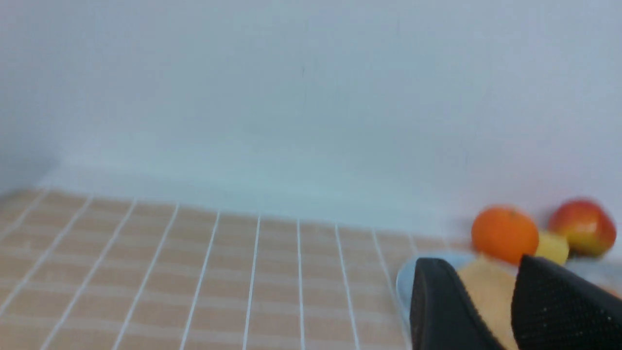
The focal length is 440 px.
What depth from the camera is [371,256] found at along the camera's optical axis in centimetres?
49.8

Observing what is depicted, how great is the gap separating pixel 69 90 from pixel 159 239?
0.707 ft

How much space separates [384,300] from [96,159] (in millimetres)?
388

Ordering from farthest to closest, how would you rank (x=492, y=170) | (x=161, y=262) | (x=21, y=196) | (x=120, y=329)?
(x=492, y=170) > (x=21, y=196) > (x=161, y=262) > (x=120, y=329)

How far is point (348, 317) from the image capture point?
40.3 cm

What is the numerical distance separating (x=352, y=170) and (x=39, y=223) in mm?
355

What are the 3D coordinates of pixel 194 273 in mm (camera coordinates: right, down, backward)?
(-113, 88, -416)

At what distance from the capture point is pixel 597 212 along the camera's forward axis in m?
0.547

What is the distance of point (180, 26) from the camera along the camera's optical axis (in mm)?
482

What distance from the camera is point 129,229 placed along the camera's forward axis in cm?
45.9

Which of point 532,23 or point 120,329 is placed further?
point 532,23

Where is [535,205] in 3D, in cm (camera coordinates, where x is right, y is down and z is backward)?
(30.7, 3.5, -61.1)

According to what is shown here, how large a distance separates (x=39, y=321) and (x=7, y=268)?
75mm

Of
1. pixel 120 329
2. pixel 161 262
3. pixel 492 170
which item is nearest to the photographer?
pixel 120 329

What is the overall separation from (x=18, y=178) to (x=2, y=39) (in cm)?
15.6

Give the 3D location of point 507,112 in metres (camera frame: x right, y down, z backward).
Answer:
(0.238, -0.084, -0.544)

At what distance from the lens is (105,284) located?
1.254 ft

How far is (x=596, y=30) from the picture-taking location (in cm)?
50.2

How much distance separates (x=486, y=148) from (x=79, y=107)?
50.2cm

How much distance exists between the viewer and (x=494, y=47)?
19.92 inches

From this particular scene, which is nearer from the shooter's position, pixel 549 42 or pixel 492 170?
pixel 549 42

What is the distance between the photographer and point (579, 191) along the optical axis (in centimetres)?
60.3

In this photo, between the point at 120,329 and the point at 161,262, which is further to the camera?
the point at 161,262
